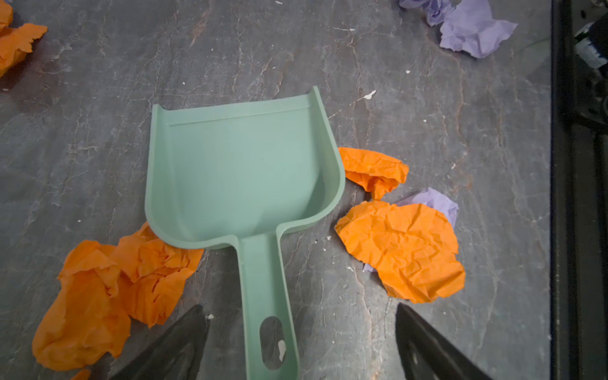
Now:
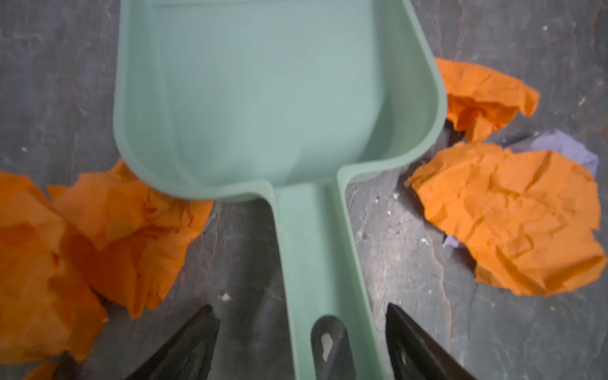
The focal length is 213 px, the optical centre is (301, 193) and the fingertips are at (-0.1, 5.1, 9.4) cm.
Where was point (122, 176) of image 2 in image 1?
[146, 236]
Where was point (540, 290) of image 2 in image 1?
[426, 298]
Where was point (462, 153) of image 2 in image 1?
[365, 208]
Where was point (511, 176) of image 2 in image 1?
[397, 221]
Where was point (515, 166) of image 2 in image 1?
[399, 214]
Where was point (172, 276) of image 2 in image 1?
[174, 302]
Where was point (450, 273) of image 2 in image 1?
[369, 290]
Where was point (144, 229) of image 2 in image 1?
[158, 269]
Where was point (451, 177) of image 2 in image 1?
[360, 224]
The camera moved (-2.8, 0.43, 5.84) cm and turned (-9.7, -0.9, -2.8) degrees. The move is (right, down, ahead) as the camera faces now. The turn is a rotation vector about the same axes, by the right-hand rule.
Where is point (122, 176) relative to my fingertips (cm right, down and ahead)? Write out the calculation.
In image 1: (146, 236)
Lens distortion: small
With the camera's turn undone = (146, 236) rotated by (9.7, 0.9, 2.8) degrees = (153, 192)
Shift in x = 153 − 122 = 31 px
Pixels from centre = 153 − 301 = -148 px
Depth = (focal length × move right − pixels from centre × move ahead) ÷ shift = (213 × (-2.8) − (-148) × 5.84) ÷ 31 = (-596.4 − (-864.32)) ÷ 31 = 267.92 ÷ 31 = 8.6 cm
Right of the camera = (x − centre x) × depth ÷ focal length = (122 − 301) × 8.6 ÷ 213 = -7.2 cm
Down from the camera = (y − centre y) × depth ÷ focal length = (176 − 193) × 8.6 ÷ 213 = -0.7 cm
Offset = (right, down, depth) − fingertips = (-7.2, -0.7, 8.6) − (-0.1, 5.1, 9.4) = (-7.1, -5.8, -0.8) cm
Between the fingers? no
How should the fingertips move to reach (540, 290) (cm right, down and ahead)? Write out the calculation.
In image 1: (426, 298)
Lens distortion: small
With the camera's turn undone = (426, 298) rotated by (9.7, 0.9, 2.8) degrees = (418, 263)
Shift in x = 418 − 540 = -122 px
Pixels from centre = 418 − 301 = 117 px
Depth = (focal length × move right − pixels from centre × move ahead) ÷ shift = (213 × (-2.8) − 117 × 5.84) ÷ (-122) = (-596.4 − 683.28) ÷ (-122) = -1279.68 ÷ (-122) = 10.5 cm
Right of the camera ≈ 11.8 cm
Down from the camera ≈ 4.5 cm
Offset = (right, down, depth) − fingertips = (11.8, 4.5, 10.5) − (-0.1, 5.1, 9.4) = (11.9, -0.6, 1.1) cm
Between the fingers? no
